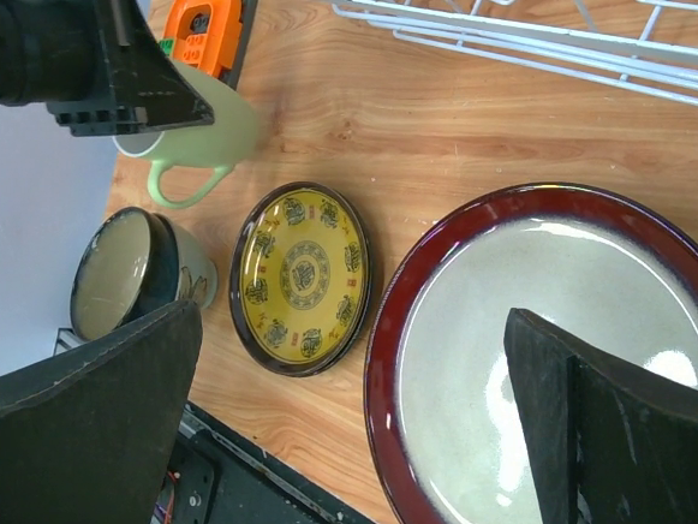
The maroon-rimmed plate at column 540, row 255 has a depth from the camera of 10.1 inches.
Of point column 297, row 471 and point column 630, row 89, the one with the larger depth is point column 297, row 471.
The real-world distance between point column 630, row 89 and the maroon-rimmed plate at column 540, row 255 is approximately 4.3 inches.
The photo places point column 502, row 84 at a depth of 13.0 inches.
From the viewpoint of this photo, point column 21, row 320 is 27.5 inches away.
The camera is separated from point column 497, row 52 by 13.2 inches.
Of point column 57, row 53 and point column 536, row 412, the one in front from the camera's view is point column 536, row 412.
